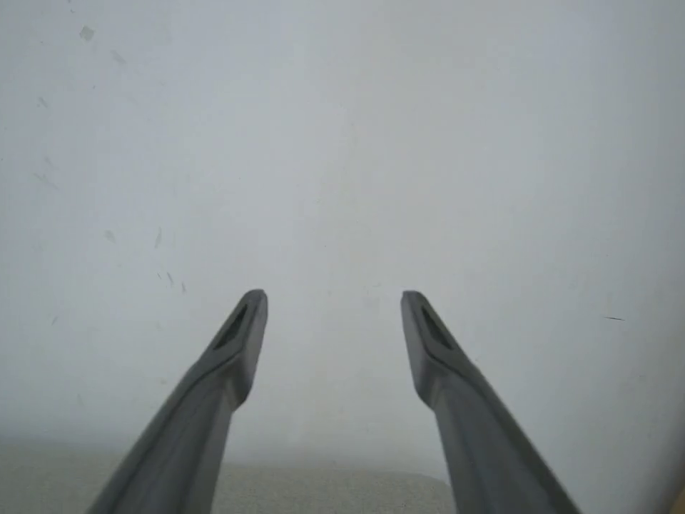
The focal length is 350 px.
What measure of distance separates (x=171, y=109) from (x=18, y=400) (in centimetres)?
48.8

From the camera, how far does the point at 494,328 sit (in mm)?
514

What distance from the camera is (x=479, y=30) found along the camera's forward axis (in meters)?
0.41

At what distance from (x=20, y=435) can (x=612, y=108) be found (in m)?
0.93

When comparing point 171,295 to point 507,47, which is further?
point 171,295

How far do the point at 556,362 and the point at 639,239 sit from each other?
0.21m

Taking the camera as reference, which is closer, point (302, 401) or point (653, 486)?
point (302, 401)

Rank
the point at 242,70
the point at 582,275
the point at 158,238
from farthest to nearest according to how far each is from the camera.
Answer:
the point at 582,275, the point at 158,238, the point at 242,70

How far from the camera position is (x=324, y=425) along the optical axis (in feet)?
1.77

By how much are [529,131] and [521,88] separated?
0.172ft

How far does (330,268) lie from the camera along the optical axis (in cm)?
47.4

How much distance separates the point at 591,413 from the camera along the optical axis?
1.852ft

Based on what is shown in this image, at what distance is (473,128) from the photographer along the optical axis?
435mm

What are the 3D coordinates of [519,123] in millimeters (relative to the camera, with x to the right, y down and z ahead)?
(219, -166, 436)

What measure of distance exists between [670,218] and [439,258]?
33.1 cm

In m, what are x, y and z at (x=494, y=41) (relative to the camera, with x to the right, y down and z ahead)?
(0.178, -0.253, 0.408)

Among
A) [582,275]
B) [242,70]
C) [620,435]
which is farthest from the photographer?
[620,435]

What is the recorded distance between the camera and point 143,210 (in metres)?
0.44

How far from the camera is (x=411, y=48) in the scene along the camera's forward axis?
40.7 cm

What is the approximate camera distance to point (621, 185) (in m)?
0.47

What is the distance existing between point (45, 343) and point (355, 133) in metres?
0.52

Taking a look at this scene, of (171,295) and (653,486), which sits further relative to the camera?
(653,486)

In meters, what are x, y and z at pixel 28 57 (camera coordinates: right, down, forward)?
(-0.367, -0.233, 0.386)
